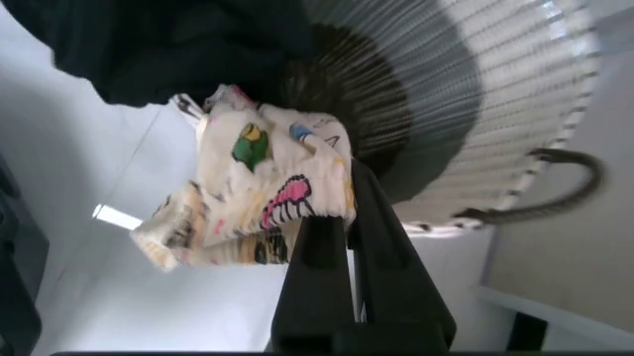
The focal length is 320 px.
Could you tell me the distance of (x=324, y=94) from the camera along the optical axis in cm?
71.1

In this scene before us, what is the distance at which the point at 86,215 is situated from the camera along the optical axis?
55.9 cm

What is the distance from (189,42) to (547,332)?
45.66 inches

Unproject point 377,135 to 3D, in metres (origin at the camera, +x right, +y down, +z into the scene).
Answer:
(0.134, -0.088, 0.685)

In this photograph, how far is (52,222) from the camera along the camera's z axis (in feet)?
1.783

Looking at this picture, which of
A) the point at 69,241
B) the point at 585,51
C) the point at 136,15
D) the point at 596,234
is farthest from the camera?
the point at 596,234

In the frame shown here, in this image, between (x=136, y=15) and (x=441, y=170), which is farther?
(x=441, y=170)

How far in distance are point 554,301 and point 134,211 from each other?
0.995 metres

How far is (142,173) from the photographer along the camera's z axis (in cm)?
58.7

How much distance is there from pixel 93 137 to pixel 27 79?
0.427 feet

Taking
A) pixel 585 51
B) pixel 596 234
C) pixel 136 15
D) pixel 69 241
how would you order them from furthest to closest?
pixel 596 234 → pixel 69 241 → pixel 585 51 → pixel 136 15

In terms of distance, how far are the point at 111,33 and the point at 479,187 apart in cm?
36.6

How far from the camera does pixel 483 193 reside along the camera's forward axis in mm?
344

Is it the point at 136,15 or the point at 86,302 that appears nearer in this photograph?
the point at 136,15

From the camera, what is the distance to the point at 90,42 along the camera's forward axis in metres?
0.157

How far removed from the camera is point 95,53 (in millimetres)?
161

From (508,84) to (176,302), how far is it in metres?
0.695

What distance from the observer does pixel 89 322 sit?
1.831ft

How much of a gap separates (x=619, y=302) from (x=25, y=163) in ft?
4.027

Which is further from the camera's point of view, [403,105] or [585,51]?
[403,105]

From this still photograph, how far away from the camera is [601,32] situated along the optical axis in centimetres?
91.1

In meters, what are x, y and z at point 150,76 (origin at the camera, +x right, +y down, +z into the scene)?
(-0.096, -0.058, 0.184)

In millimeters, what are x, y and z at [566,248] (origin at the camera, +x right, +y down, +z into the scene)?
(660, 191, 827)
